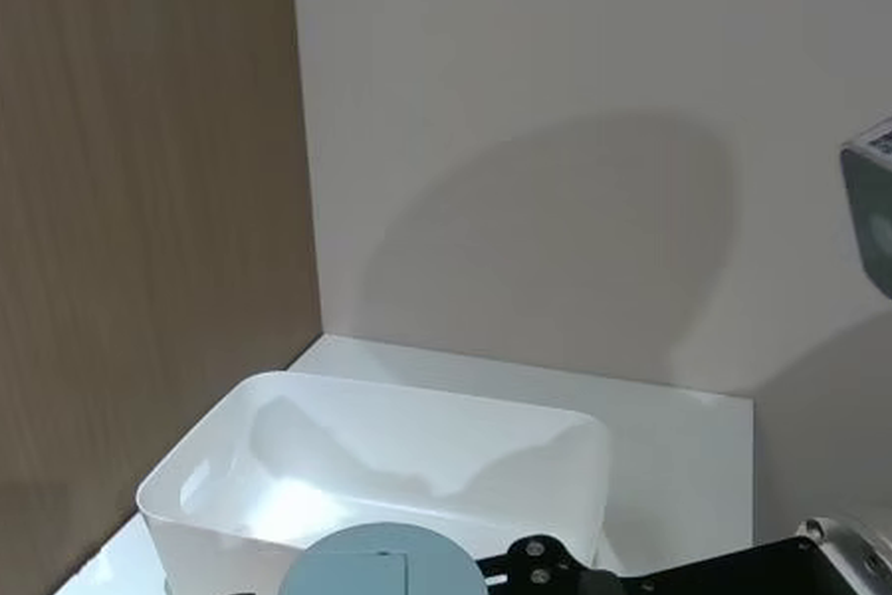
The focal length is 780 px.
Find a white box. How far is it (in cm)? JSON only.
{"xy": [302, 457], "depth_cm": 68.7}
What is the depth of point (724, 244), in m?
0.75
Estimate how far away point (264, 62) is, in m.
0.77
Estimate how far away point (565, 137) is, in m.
0.76
